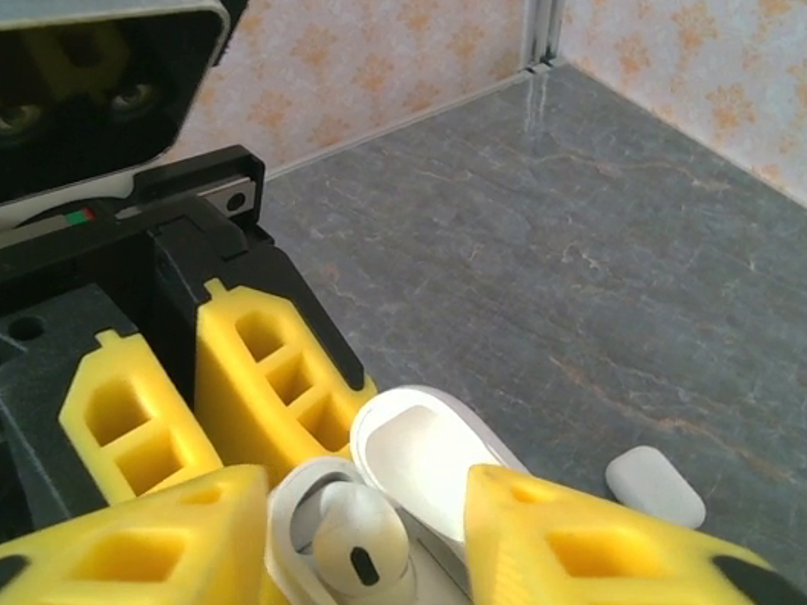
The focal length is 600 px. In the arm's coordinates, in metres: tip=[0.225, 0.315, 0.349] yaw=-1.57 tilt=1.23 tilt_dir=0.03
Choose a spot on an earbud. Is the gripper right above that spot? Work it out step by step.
Earbud: at (361, 543)
Where the gripper would land: (371, 505)
Gap right in the image: about -0.002 m
Gap up in the image: about -0.006 m
Image right, in the arm's axes = (cos(yaw), sin(yaw)) = (cos(-1.57), sin(-1.57)) = (0.001, -1.000)
Image up, in the arm's axes = (-sin(yaw), cos(yaw)) = (1.000, 0.001)
Move = gap right * image right + gap up * image up = -0.002 * (0.001, -1.000) + (-0.006) * (1.000, 0.001) = (-0.006, 0.002) m
New position = tip + move = (0.225, 0.315) + (-0.006, 0.002) = (0.219, 0.317) m
Distance to move = sqrt((-0.006)^2 + 0.002^2) = 0.006 m
Lined up (within 0.02 m)? 0.006 < 0.02, so yes
